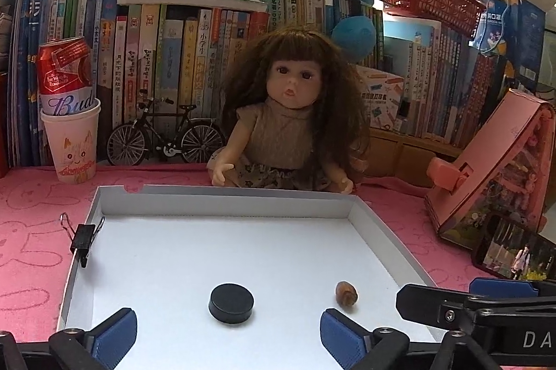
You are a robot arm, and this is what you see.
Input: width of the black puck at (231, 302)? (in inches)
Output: 1.3 inches.
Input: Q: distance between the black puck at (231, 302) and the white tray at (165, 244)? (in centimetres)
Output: 9.8 centimetres.
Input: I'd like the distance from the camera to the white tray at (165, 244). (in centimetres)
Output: 30.8 centimetres.
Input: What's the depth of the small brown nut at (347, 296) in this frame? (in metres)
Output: 0.267 metres.
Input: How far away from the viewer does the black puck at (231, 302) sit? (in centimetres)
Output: 24.5 centimetres.
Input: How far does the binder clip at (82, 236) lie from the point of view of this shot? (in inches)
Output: 9.7 inches.
